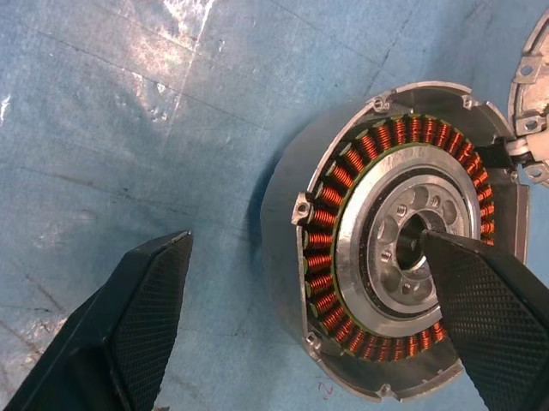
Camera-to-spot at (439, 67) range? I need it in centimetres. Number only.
14.6
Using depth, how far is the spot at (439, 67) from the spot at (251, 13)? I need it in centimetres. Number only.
8.8
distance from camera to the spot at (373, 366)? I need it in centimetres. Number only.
11.3
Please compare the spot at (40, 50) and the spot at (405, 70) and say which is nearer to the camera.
spot at (40, 50)
